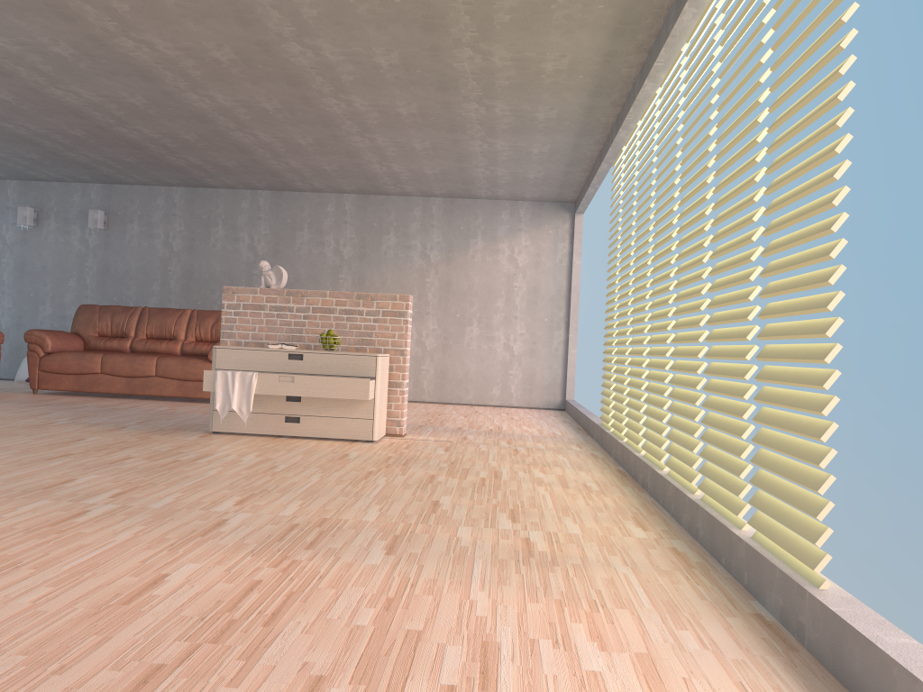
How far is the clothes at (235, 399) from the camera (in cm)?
532.1
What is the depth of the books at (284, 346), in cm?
568.4
